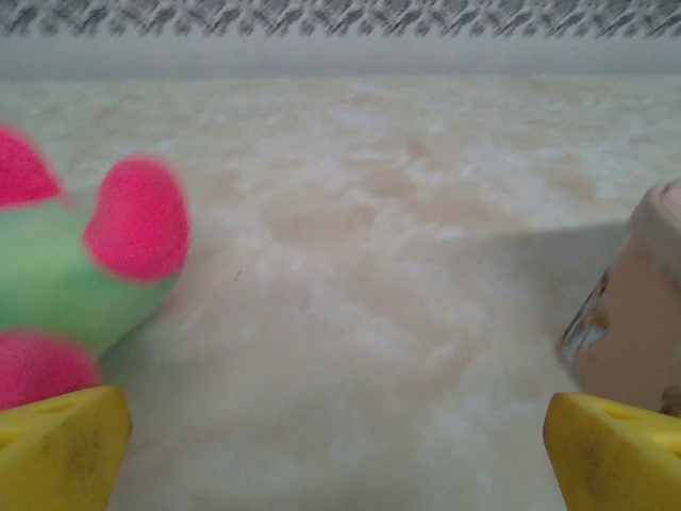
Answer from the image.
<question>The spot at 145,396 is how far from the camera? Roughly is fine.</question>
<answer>17 centimetres</answer>
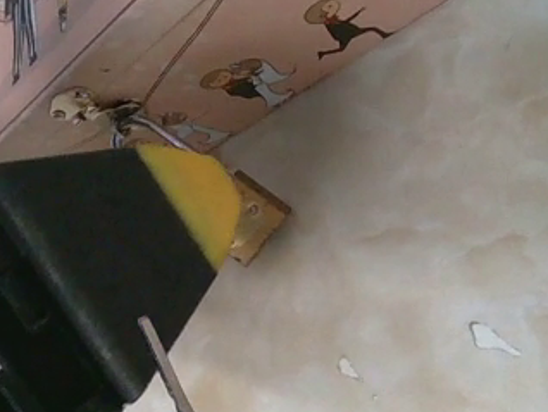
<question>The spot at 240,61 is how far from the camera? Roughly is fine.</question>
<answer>24 centimetres</answer>
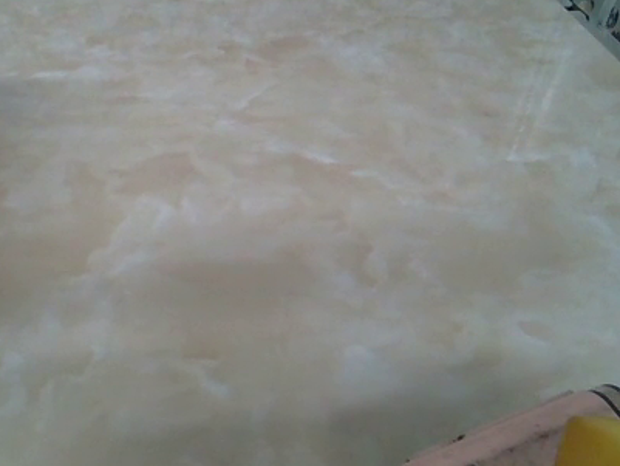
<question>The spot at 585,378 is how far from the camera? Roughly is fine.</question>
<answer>20 centimetres</answer>
